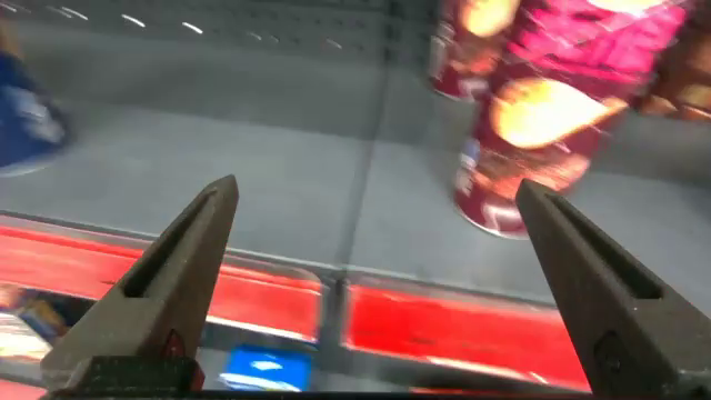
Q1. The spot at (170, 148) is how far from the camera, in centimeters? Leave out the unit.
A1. 28.4

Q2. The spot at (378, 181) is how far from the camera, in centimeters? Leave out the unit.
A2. 26.8

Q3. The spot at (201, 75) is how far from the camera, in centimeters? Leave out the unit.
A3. 36.8

